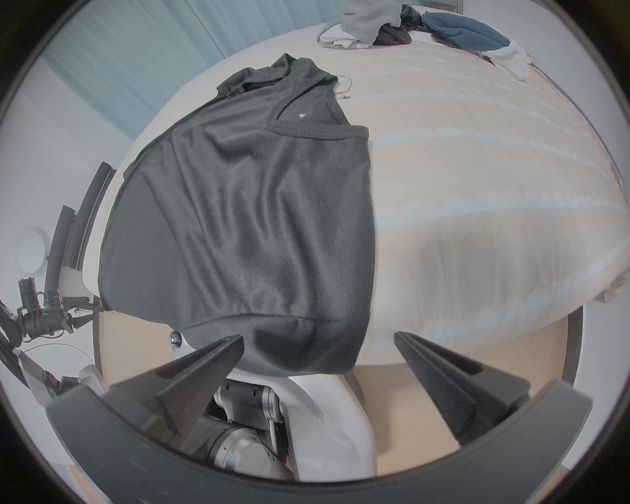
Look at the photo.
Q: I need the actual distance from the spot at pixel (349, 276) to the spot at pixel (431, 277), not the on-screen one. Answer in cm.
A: My estimate is 5.1 centimetres.
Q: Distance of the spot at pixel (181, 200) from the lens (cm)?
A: That's 16.3 centimetres.
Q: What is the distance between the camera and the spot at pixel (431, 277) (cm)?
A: Roughly 9.0 centimetres.
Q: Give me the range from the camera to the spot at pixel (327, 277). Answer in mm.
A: Estimated at 100 millimetres.
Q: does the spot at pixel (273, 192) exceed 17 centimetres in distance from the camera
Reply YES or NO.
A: NO
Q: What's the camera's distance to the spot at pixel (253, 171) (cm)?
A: That's 14.2 centimetres.
